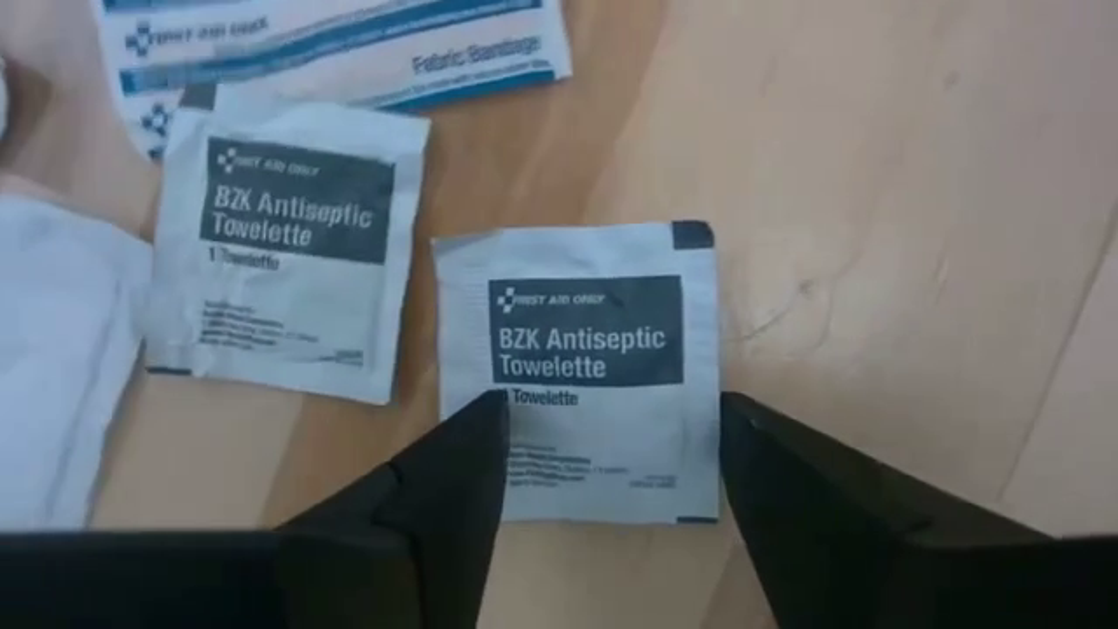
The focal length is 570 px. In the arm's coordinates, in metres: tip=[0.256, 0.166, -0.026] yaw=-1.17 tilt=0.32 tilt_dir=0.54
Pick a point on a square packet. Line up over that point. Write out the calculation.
Square packet: at (586, 366)
Spot straight below the gripper: (614, 413)
Offset right in the image ≈ -0.006 m
Offset up in the image ≈ 0.010 m
Image right, in the arm's axes = (cos(yaw), sin(yaw)) = (cos(-1.17), sin(-1.17)) = (0.390, -0.921)
Image up, in the arm's axes = (-sin(yaw), cos(yaw)) = (0.921, 0.390)
Move = offset right · image right + offset up · image up = -0.006 · (0.390, -0.921) + 0.010 · (0.921, 0.390) = (0.007, 0.009) m
Target = tip + move = (0.256, 0.166) + (0.007, 0.009) = (0.263, 0.175) m
Length of the move = √(0.007² + 0.009²) = 0.011 m
Lined up before the move (within 0.02 m)? 0.011 < 0.02, so yes
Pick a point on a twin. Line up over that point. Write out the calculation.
Twin: at (287, 245)
Spot straight below the gripper: (614, 413)
Offset right in the image ≈ -0.058 m
Offset up in the image ≈ 0.031 m
Image right, in the arm's axes = (cos(yaw), sin(yaw)) = (cos(-1.17), sin(-1.17)) = (0.390, -0.921)
Image up, in the arm's axes = (-sin(yaw), cos(yaw)) = (0.921, 0.390)
Move = offset right · image right + offset up · image up = -0.058 · (0.390, -0.921) + 0.031 · (0.921, 0.390) = (0.006, 0.066) m
Target = tip + move = (0.256, 0.166) + (0.006, 0.066) = (0.262, 0.232) m
Length of the move = √(0.006² + 0.066²) = 0.066 m
Lined up before the move (within 0.02 m)? 0.066 ≥ 0.02, so no
